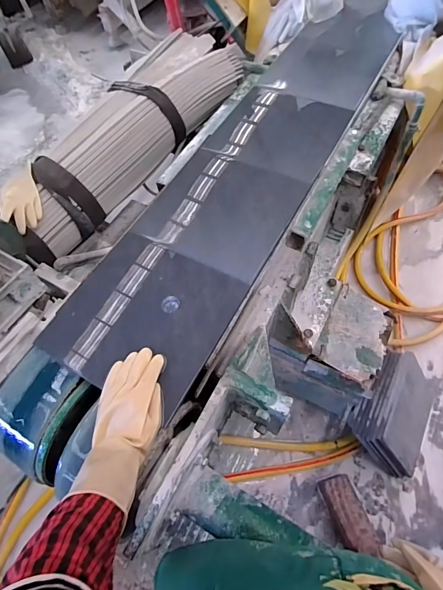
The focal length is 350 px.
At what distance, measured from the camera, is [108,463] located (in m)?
0.461

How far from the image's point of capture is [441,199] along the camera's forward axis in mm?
1778

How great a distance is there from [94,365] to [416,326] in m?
1.314

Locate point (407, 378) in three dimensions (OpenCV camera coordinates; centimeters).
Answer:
(59.0, 26.4, 113.9)

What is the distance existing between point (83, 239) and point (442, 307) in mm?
1418

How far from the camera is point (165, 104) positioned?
3.375ft

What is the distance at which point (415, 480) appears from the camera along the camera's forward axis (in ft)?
3.912

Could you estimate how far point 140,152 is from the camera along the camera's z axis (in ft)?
3.447

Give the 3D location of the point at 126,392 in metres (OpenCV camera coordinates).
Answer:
(-0.156, 0.158, 0.576)

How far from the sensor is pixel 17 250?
0.795 m

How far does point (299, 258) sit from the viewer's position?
0.905 meters

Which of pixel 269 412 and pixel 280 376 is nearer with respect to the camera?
pixel 269 412

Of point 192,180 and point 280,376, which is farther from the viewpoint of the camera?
point 280,376

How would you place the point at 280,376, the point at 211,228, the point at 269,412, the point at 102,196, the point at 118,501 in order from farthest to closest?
the point at 280,376 → the point at 102,196 → the point at 211,228 → the point at 269,412 → the point at 118,501

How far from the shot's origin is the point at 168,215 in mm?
803

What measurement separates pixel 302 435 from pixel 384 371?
0.367 m

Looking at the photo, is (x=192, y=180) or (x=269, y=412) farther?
(x=192, y=180)

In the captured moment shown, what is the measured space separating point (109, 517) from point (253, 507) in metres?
0.306

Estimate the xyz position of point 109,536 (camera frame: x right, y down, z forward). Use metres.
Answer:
(-0.117, 0.252, 0.373)

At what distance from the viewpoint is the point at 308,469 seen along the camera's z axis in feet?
3.975

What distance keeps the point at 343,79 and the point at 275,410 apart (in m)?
0.906

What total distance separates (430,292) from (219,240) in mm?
1201

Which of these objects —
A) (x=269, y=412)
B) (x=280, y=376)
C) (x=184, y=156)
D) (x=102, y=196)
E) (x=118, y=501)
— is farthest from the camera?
(x=280, y=376)
